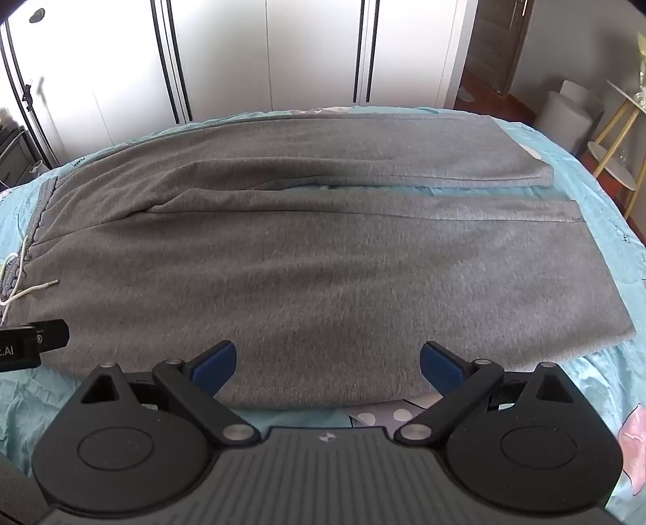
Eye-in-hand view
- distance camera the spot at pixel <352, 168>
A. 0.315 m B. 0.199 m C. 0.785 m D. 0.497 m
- A.
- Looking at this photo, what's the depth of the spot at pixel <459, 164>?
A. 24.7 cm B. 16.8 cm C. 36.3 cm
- C.
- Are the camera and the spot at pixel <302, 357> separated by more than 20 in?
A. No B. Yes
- A.
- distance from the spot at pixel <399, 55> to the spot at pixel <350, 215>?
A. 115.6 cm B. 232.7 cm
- A.
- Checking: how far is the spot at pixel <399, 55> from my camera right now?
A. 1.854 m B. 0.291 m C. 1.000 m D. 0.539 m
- C.
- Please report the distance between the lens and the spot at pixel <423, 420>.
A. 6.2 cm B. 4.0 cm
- A.
